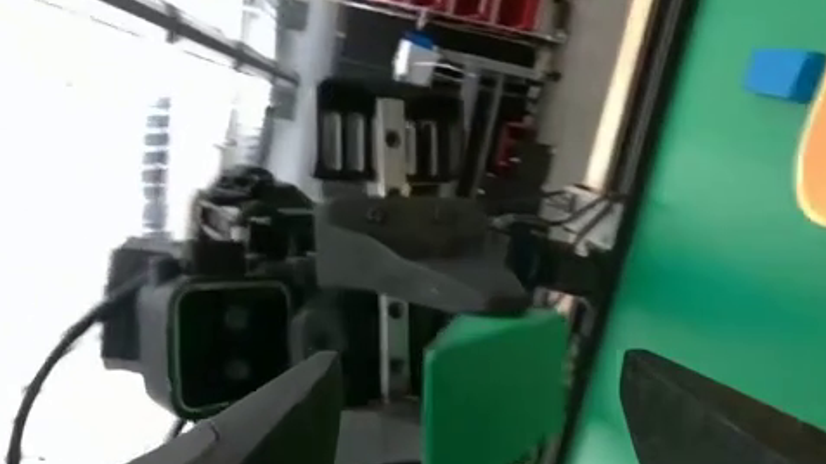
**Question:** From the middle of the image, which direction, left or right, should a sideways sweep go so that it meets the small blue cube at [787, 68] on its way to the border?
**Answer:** right

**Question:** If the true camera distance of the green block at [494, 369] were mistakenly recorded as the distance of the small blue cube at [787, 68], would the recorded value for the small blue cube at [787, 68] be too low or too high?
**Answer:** too low

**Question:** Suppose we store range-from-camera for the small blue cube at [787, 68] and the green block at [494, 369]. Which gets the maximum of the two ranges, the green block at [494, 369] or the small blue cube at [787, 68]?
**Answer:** the small blue cube

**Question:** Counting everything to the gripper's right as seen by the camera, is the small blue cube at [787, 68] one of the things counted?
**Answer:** yes

